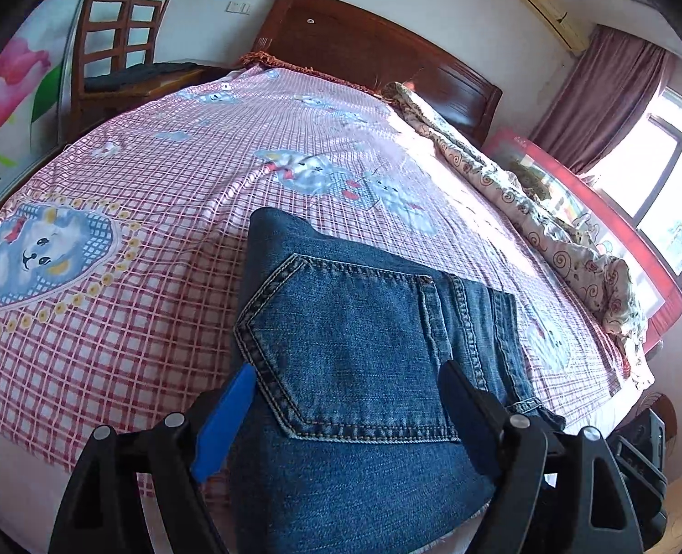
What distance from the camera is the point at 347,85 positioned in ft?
3.80

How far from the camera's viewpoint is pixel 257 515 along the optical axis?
0.07 m

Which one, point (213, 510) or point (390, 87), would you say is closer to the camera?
point (213, 510)

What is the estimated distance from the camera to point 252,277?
0.507ft

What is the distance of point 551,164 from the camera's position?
1224mm

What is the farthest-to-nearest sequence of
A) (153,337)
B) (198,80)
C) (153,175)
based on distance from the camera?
1. (198,80)
2. (153,175)
3. (153,337)

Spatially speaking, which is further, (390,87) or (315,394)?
(390,87)

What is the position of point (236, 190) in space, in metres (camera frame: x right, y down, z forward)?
(-0.109, -0.092, 0.271)

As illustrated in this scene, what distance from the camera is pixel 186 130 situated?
13.36 inches

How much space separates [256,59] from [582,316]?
1.59m

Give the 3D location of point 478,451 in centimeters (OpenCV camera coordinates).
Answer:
(4.1, 5.1, 6.4)

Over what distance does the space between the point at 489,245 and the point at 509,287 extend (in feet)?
0.43

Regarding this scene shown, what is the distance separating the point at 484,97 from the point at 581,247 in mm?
1692

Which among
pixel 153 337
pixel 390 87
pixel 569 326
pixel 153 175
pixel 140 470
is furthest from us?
pixel 390 87

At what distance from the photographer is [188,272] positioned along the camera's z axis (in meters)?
0.18

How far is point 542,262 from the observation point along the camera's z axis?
1.992ft

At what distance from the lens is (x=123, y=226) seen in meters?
0.17

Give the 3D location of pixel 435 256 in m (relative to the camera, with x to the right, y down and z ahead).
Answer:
(0.122, -0.027, 0.346)

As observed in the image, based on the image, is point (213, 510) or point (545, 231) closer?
point (213, 510)

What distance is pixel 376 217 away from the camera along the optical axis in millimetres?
350

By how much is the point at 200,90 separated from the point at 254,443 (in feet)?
2.55

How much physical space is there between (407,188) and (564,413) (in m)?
0.45

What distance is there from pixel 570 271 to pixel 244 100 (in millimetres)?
986
